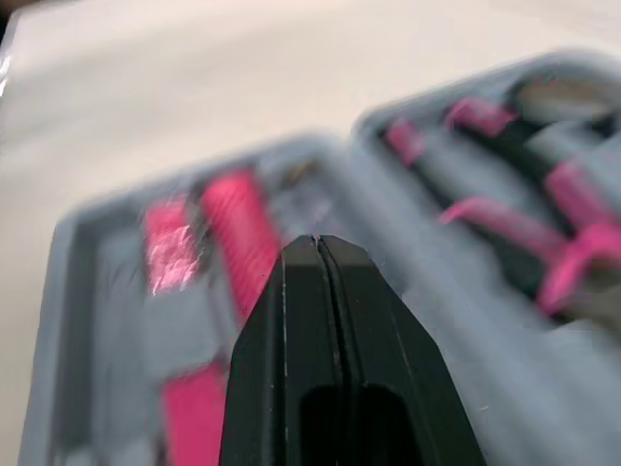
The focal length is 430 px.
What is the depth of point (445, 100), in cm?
19.6
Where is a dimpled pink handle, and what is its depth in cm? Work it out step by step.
Location: (234, 207)
Opposite edges: (222, 251), (275, 233)
Size in pixels = √((275 - 222)² + (251 - 233)²) = 56 px
Physical size ≈ 2.2 cm
Depth = focal length × physical size / size in pixels = 430 × 2.2 / 56 = 16.9 cm
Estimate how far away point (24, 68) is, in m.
0.406
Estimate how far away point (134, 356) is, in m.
0.139
